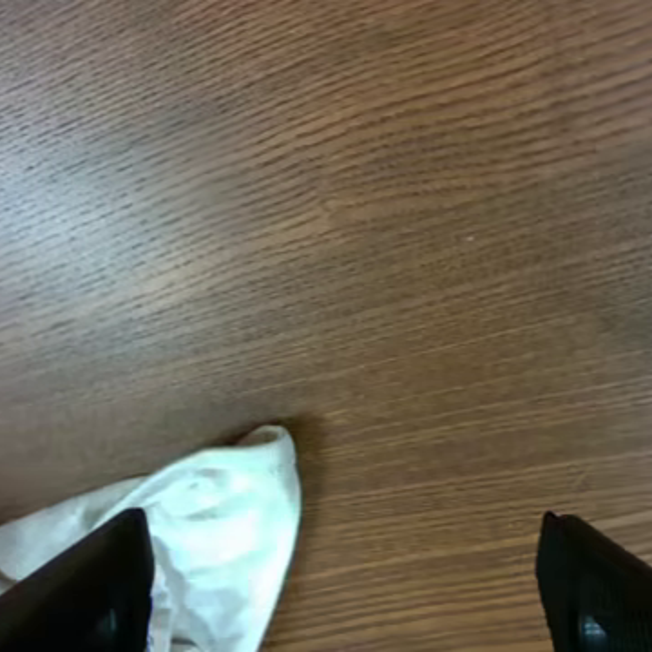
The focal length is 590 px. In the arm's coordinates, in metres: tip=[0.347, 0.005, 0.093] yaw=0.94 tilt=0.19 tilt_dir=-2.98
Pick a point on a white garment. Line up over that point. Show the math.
White garment: at (216, 500)
Spot straight below the gripper: (402, 337)
Offset right in the image ≈ -0.066 m
Offset up in the image ≈ -0.063 m
Image right, in the arm's axes = (cos(yaw), sin(yaw)) = (cos(0.94), sin(0.94)) = (0.590, 0.808)
Image up, in the arm's axes = (-sin(yaw), cos(yaw)) = (-0.808, 0.590)
Move = offset right × image right + offset up × image up = -0.066 × (0.590, 0.808) + (-0.063) × (-0.808, 0.590) = (0.012, -0.090) m
Goal = tip + move = (0.347, 0.005) + (0.012, -0.090) = (0.359, -0.085) m
Distance to move = √(0.012² + (-0.090)²) = 0.091 m
Lined up to begin with (within 0.02 m)? 0.091 ≥ 0.02, so no
